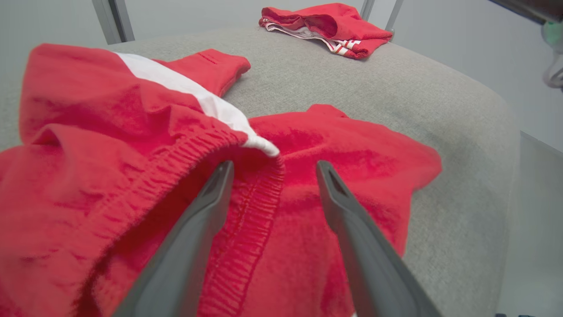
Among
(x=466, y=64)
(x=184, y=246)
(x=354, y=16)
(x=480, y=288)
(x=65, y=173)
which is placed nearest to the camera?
(x=184, y=246)

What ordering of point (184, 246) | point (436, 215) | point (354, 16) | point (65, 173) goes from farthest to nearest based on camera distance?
point (354, 16)
point (436, 215)
point (65, 173)
point (184, 246)

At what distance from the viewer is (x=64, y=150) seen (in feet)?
0.325

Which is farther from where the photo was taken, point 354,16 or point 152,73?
point 354,16

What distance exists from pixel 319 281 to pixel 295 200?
0.134 ft

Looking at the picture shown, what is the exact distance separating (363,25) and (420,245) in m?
0.411

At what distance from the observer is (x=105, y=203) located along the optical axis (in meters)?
0.088

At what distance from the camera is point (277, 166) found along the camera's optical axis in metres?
0.121

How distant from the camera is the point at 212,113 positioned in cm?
12.6

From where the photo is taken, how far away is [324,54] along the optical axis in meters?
0.308

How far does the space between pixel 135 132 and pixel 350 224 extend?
118 millimetres

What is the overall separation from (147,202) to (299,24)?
1.180 feet

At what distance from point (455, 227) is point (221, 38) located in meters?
0.342

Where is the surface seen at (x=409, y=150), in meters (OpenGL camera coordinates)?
(0.098, 0.002, -0.163)

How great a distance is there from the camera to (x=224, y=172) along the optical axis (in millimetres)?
91

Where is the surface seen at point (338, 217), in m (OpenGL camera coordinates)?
(0.020, -0.023, -0.077)

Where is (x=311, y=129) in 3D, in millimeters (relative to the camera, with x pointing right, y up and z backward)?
(21, 17, -152)

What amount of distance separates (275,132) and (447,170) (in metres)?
0.151

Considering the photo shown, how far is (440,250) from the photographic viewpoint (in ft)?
0.427

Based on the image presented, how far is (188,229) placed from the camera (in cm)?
6.7

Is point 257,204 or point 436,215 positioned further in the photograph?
point 436,215

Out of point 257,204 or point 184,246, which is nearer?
point 184,246

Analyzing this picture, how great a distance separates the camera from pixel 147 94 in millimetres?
124
